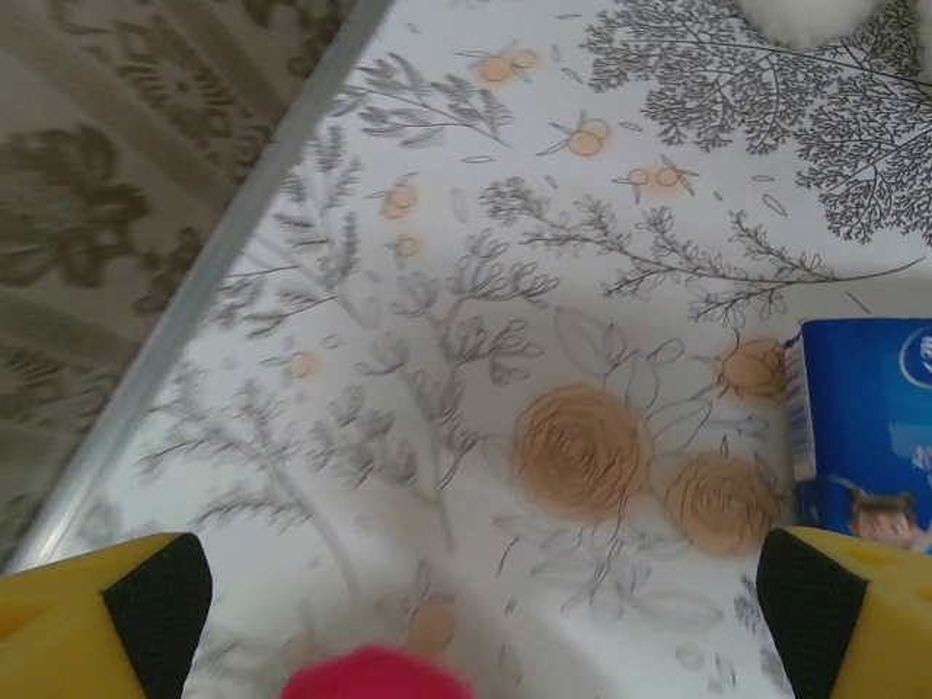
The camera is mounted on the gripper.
Query: Before approaching the white fluffy stuffed animal, how far must I move horizontally and vertically to be lined up?
Options: 0.101 m left; 0.086 m down | 0.101 m left; 0.086 m up | 0.101 m right; 0.086 m down | 0.101 m right; 0.086 m up
Result: 0.101 m right; 0.086 m up
Query: What advance is still needed to bring the fingertips level with the white fluffy stuffed animal?
Options: 0.515 m | 0.131 m | 0.260 m | 0.066 m
Result: 0.131 m
